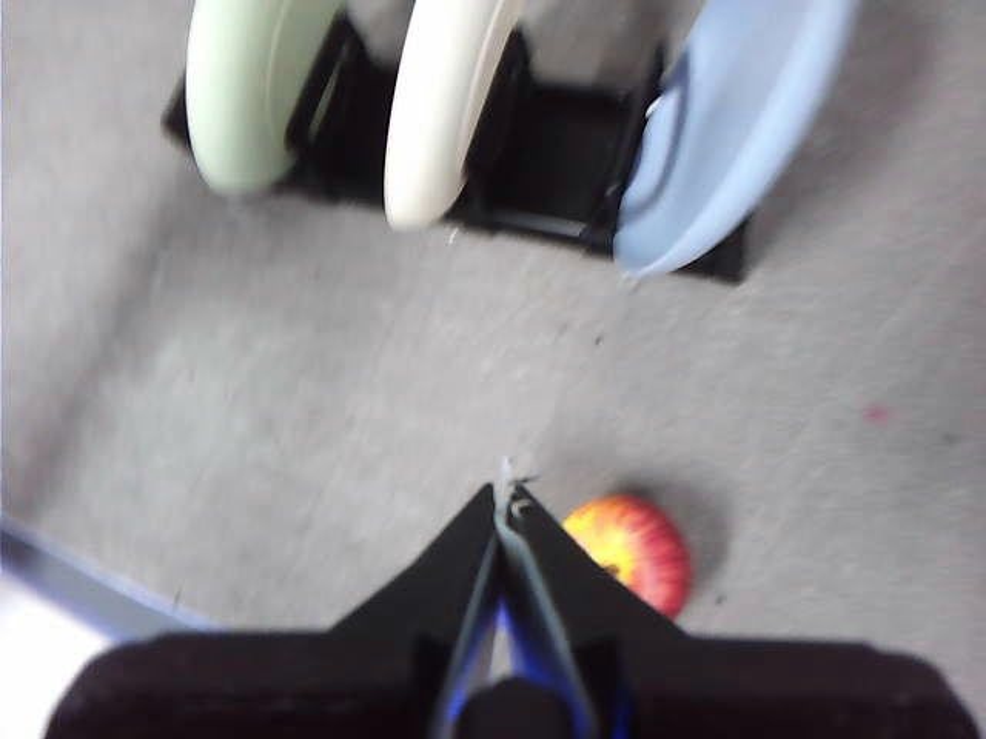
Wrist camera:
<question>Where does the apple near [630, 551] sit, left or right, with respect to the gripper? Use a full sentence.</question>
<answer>To line up with the apple near [630, 551], the gripper must shift right.</answer>
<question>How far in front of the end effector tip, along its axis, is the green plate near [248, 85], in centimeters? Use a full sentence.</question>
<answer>Along where the gripper points, the separation between its tips and the green plate near [248, 85] is 31.1cm.</answer>
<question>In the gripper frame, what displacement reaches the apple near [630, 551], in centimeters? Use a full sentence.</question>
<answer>The TCP reaches the apple near [630, 551] after a tool-frame translation of 6.2cm to the right, 13.4cm down and 16.7cm forward.</answer>
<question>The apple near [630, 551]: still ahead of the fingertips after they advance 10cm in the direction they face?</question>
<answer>Yes</answer>
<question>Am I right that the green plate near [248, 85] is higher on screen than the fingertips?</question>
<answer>Yes.</answer>
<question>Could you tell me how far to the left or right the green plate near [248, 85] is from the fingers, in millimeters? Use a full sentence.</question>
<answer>The TCP must translate sideways to align with the green plate near [248, 85], by 144mm to the left.</answer>
